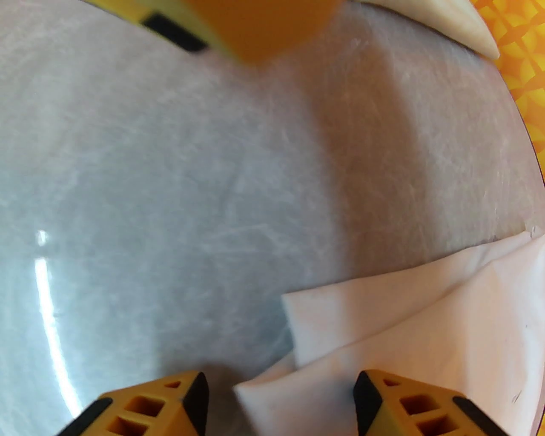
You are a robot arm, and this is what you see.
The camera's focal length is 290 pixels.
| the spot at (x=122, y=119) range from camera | 0.103 m. |
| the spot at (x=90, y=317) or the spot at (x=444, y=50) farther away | The spot at (x=444, y=50). |
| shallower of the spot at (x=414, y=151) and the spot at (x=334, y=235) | The spot at (x=334, y=235). |
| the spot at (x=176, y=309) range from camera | 0.098 m. |
